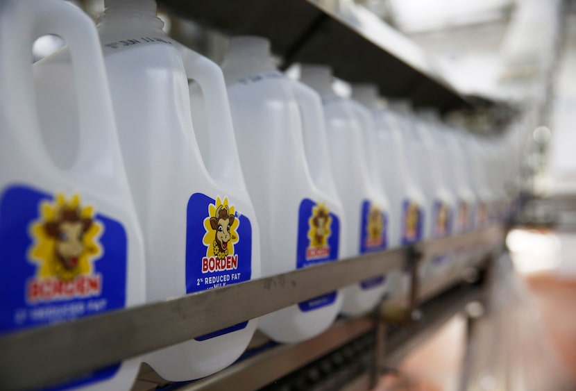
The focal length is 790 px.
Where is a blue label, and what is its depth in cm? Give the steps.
Position in the image: (216, 248)
Edges: (212, 198), (222, 333)
Size in pixels = √((222 - 212)² + (333 - 198)²) = 135 px
Real size ≈ 9.0 cm
Distance from the camera = focal length × real size / size in pixels = 790 × 9.0 / 135 = 52.7 cm
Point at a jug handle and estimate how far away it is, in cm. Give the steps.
Position in the image: (216, 121)
Edges: (192, 51), (243, 195)
Size in pixels = √((243 - 192)² + (195 - 51)²) = 153 px
Real size ≈ 10.6 cm
Distance from the camera = focal length × real size / size in pixels = 790 × 10.6 / 153 = 54.7 cm
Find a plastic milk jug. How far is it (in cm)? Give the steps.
Position in the image: (284, 178)
Edges: (255, 37), (316, 333)
Size in pixels = √((316 - 255)² + (333 - 37)²) = 302 px
Real size ≈ 23.4 cm
Distance from the camera = focal length × real size / size in pixels = 790 × 23.4 / 302 = 61.2 cm
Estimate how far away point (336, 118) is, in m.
0.705
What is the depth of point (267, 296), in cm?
53.5
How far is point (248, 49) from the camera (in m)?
0.637
